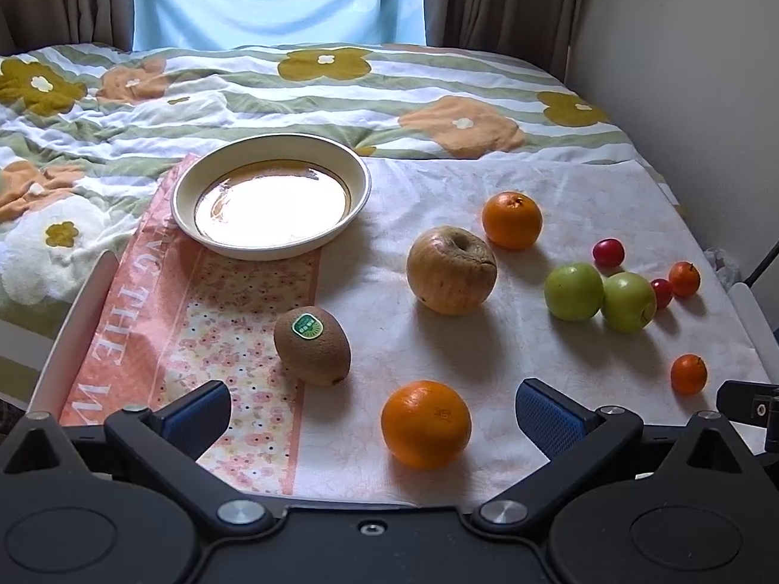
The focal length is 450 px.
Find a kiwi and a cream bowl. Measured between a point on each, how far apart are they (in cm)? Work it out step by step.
Kiwi: pixel (310, 341), depth: about 30.2 cm
Cream bowl: pixel (323, 154), depth: about 48.7 cm
Difference in the image plane: about 18.5 cm
Depth difference = 48.7 - 30.2 = 18.5 cm
Total distance = sqrt(difference in the image plane^2 + depth difference^2) = sqrt(18.5^2 + 18.5^2) = 26.2 cm
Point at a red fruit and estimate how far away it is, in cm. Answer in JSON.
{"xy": [609, 252], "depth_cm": 41.0}
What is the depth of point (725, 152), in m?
0.79
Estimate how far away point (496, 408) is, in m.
0.31
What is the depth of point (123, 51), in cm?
130.3
